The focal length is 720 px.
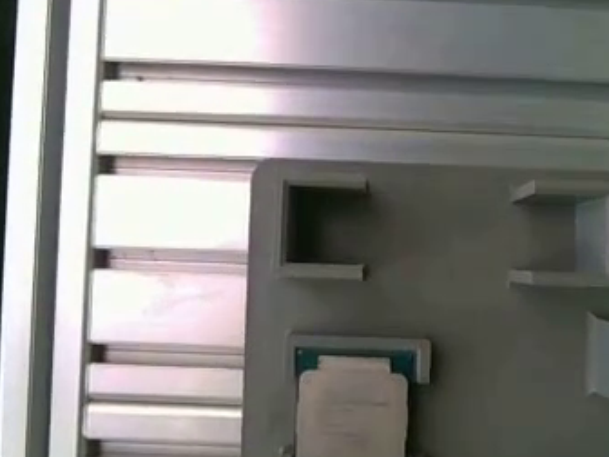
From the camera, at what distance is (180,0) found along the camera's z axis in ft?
1.026

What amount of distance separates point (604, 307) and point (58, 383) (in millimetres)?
231

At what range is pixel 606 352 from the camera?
0.894 ft

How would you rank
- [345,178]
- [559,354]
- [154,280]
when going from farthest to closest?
[154,280] > [559,354] > [345,178]

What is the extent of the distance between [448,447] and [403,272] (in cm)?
7.4

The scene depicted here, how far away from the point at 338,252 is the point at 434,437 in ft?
0.282

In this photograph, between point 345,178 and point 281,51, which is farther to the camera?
point 281,51

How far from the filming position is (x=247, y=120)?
311mm

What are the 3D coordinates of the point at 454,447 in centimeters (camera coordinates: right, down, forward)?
(6.2, 9.0, 29.2)

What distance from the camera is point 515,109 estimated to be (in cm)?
30.1

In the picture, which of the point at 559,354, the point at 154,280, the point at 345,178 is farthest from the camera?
the point at 154,280

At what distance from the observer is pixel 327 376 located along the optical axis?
0.282m

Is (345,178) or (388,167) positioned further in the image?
(388,167)

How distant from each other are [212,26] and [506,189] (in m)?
0.142

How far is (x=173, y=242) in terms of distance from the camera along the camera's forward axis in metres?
0.310

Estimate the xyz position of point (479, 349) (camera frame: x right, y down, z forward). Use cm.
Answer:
(7.2, 5.0, 29.2)

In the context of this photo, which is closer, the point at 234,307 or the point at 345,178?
the point at 345,178

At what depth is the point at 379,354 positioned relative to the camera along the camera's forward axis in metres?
0.285

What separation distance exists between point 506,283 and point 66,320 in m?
0.185

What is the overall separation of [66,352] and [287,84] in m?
0.147

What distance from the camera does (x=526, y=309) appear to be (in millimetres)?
291

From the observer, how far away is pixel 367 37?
1.005 feet

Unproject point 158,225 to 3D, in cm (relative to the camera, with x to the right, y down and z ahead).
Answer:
(-6.1, -0.1, 31.1)
